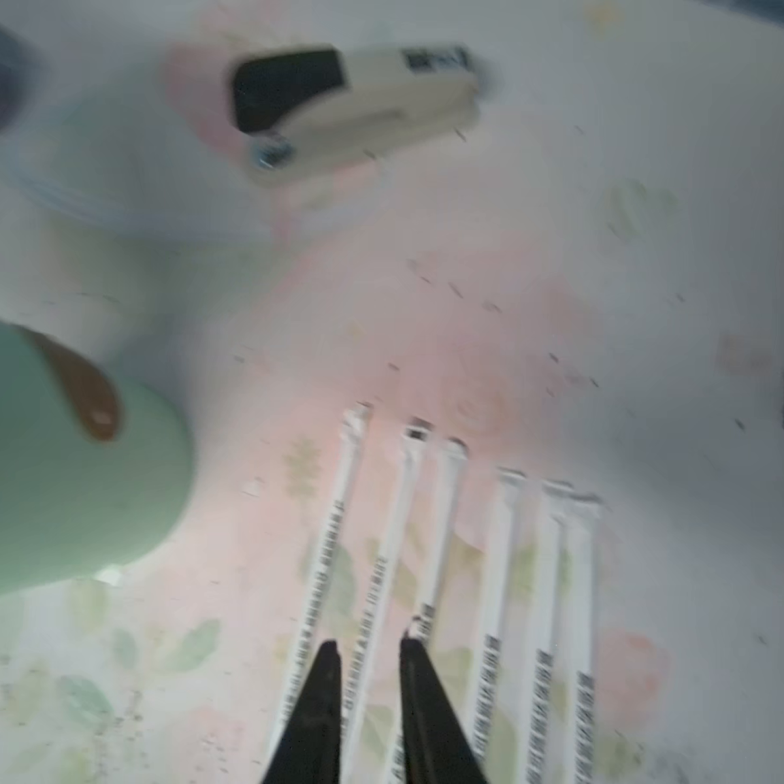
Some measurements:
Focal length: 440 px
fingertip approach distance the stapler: 25cm
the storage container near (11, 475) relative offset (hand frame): left: 11cm, up: 1cm, forward: 5cm
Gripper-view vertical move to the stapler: up
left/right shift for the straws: right: 2cm
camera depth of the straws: 25cm
